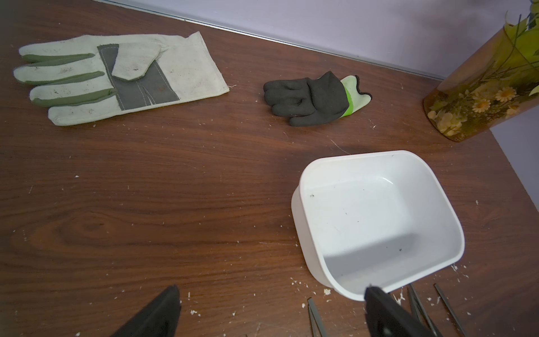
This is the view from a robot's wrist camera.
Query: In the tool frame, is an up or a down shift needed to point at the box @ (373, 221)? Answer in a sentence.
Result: In the tool frame, pointing straight at the box @ (373, 221) requires the gripper to move down.
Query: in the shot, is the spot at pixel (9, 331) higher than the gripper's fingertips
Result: No.
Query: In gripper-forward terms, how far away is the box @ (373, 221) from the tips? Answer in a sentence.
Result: In the gripper's forward direction, the gap from the tips to the box @ (373, 221) measures 0.191 m.
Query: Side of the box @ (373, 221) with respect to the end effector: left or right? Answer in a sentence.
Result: From the hand's current position, the box @ (373, 221) is to the right.
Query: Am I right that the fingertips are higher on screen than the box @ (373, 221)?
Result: No.
